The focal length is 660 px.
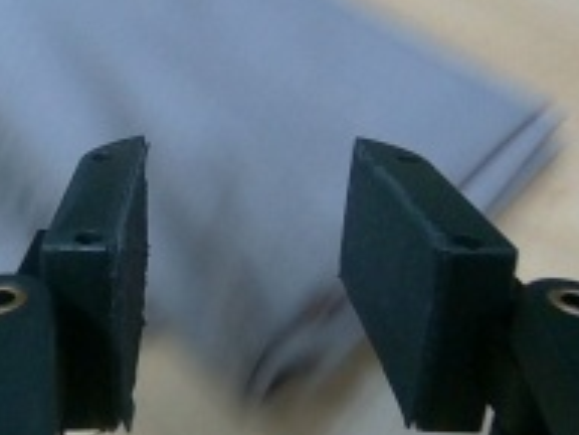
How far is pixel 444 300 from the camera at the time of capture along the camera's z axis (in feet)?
0.258

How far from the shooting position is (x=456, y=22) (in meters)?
0.277

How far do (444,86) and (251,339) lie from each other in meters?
0.121

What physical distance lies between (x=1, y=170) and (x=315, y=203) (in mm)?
103

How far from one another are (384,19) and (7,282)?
0.227 meters

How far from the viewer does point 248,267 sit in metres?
0.187

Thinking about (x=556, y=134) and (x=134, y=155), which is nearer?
(x=134, y=155)

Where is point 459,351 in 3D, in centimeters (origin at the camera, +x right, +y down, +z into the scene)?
(1.9, 1.5, 8.1)

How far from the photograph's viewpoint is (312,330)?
179 millimetres

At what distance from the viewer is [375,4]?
283 millimetres

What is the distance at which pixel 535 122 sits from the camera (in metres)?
0.231

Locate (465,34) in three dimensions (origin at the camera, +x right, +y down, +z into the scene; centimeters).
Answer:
(6.9, -7.4, 27.2)

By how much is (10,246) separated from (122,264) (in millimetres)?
137

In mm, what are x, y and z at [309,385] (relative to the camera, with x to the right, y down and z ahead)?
(4, 43, 175)

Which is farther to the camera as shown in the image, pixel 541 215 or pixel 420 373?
pixel 541 215

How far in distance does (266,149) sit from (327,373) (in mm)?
74

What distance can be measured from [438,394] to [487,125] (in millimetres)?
161

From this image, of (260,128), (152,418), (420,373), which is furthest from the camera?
(260,128)

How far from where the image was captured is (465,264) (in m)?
0.077

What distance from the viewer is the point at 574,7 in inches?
11.25

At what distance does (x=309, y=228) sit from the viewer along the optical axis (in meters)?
0.197

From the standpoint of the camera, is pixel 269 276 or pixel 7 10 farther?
pixel 7 10

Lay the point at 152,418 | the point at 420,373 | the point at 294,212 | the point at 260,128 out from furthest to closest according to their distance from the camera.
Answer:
1. the point at 260,128
2. the point at 294,212
3. the point at 152,418
4. the point at 420,373
